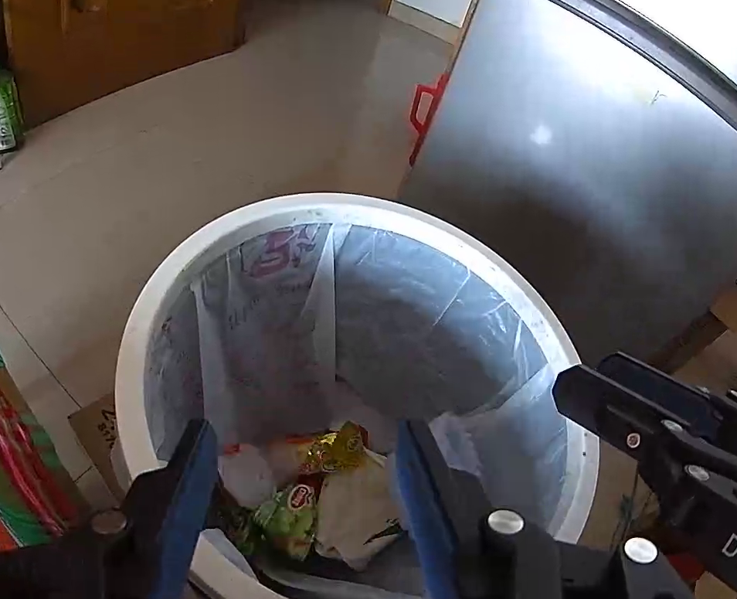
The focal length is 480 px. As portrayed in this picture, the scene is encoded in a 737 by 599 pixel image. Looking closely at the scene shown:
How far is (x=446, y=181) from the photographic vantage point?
26.32 inches

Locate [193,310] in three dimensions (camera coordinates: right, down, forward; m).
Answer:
(-0.088, 0.005, 0.228)

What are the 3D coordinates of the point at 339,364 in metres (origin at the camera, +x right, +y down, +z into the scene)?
(-0.022, 0.051, 0.371)

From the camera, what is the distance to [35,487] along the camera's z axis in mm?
172

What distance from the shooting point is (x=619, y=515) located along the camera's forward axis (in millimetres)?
751

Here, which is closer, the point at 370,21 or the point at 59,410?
the point at 59,410

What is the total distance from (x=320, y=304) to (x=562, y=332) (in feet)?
0.518

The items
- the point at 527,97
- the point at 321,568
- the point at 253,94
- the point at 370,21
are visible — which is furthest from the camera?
the point at 370,21

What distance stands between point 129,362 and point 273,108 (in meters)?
1.207

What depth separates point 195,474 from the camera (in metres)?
0.091

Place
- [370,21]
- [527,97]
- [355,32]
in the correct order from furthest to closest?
1. [370,21]
2. [355,32]
3. [527,97]

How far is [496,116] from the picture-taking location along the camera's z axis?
0.568 m

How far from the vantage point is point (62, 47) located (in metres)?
0.844

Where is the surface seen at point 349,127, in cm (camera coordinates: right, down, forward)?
(-4.4, -48.5, 128.3)

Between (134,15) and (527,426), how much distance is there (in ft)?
4.201

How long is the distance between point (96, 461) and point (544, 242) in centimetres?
69.0

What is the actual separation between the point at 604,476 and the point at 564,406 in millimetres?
814

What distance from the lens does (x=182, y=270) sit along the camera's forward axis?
0.211 m

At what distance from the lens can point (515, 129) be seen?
0.562m

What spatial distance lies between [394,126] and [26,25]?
104.4cm

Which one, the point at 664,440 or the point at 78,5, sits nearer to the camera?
the point at 664,440

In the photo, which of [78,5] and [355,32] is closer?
[78,5]

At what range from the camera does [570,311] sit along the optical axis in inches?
25.79
